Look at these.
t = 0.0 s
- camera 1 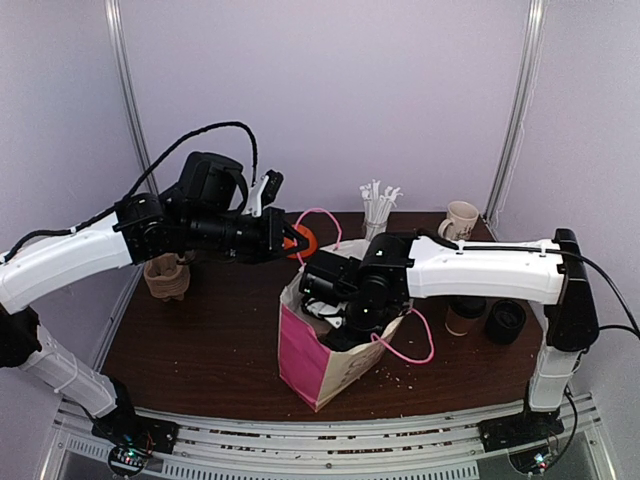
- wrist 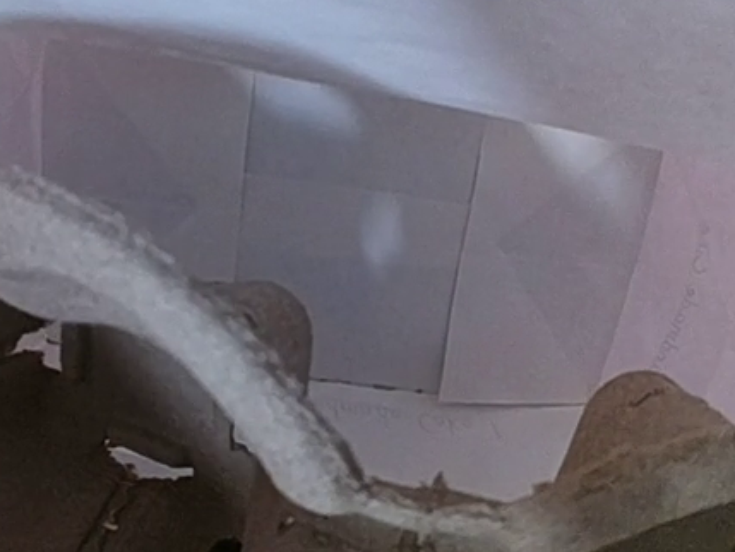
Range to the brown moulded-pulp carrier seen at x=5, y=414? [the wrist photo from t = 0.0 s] 108 millimeters.
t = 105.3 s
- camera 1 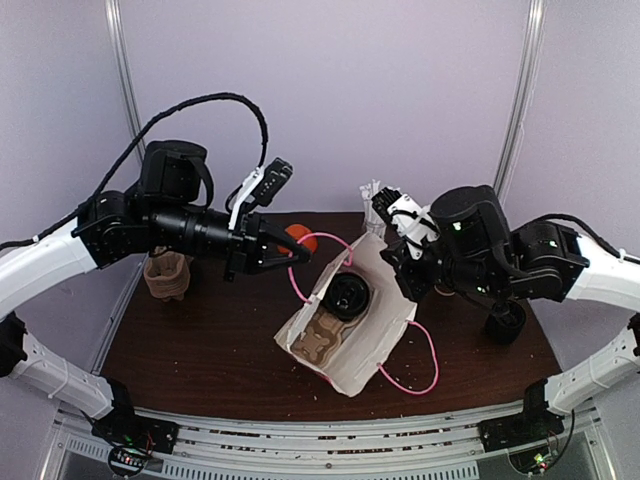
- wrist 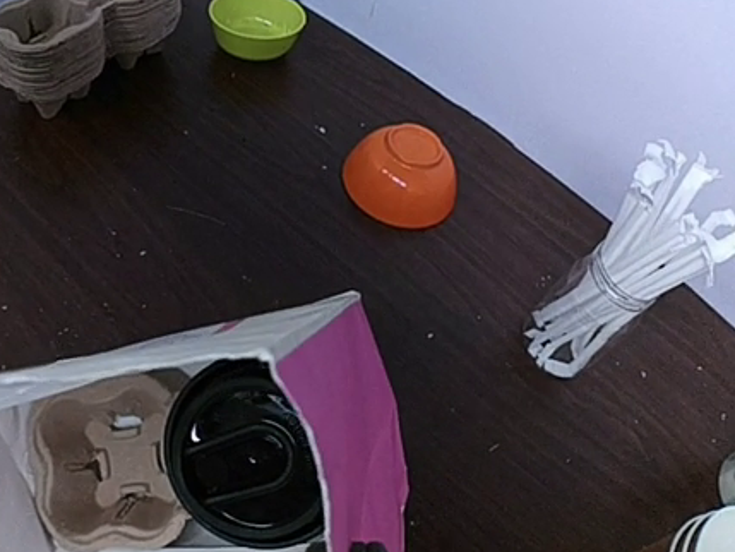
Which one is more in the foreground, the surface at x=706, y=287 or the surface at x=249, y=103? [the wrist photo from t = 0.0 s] The surface at x=249, y=103.
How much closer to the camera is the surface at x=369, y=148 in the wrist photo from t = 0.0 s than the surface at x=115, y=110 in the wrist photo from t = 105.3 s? 367 millimeters.
